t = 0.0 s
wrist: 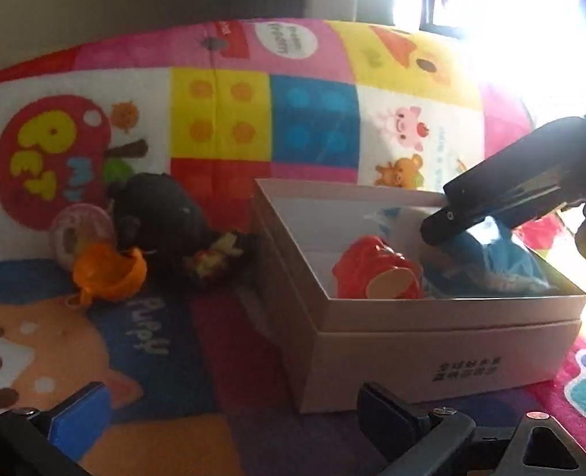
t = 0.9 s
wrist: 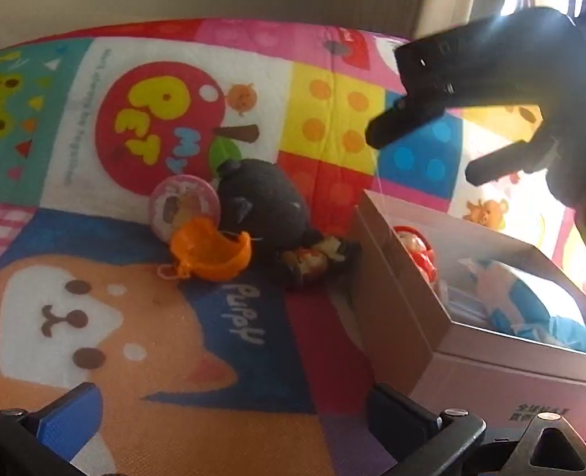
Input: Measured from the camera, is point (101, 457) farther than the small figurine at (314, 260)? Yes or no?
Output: No.
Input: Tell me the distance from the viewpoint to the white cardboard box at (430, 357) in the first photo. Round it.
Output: Somewhere near 21 cm.
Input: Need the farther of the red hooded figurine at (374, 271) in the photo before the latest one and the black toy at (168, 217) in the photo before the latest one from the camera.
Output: The black toy, by depth.
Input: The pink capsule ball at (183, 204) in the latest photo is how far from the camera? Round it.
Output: I'd say 31 cm.
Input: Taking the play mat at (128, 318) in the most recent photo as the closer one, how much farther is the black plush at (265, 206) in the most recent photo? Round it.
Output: Roughly 8 cm.
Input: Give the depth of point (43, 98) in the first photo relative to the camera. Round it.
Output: Depth: 34 cm.
